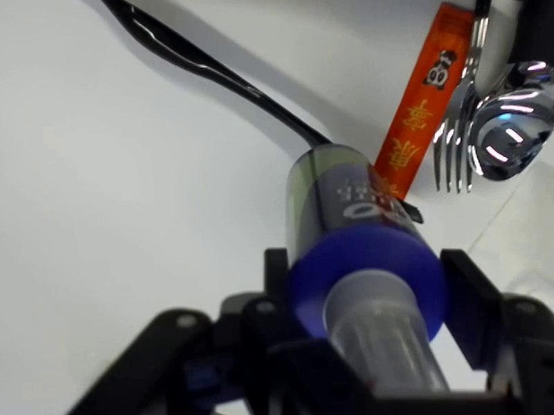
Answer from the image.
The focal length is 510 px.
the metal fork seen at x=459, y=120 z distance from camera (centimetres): 32.2
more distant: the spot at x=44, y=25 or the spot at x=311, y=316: spot at x=44, y=25
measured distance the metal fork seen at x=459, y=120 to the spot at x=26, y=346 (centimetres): 37.2
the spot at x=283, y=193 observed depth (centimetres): 35.4
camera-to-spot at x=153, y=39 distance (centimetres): 32.6
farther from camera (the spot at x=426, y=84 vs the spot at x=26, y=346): spot at x=26, y=346
